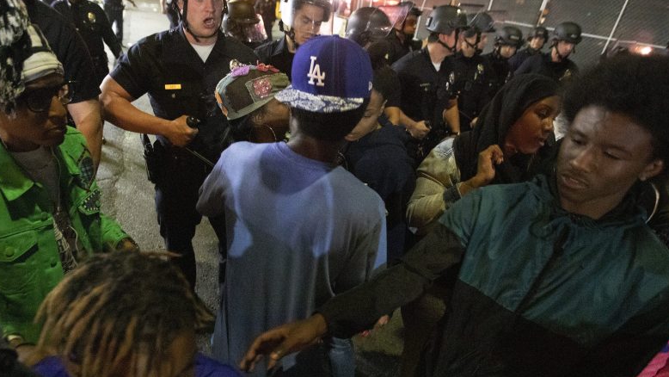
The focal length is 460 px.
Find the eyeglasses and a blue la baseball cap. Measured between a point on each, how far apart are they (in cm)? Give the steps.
Eyeglasses: pixel (45, 97), depth ≈ 95.4 cm
Blue la baseball cap: pixel (328, 76), depth ≈ 91.6 cm
Difference across the image ≈ 59.4 cm
Depth difference = 95.4 - 91.6 = 3.8 cm
Distance = sqrt(difference across the image^2 + depth difference^2) = sqrt(59.4^2 + 3.8^2) = 59.5 cm
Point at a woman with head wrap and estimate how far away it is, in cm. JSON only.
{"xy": [464, 172], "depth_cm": 143.1}
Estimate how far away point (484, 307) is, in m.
0.98
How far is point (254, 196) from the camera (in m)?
0.94
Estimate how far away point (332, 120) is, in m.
0.91
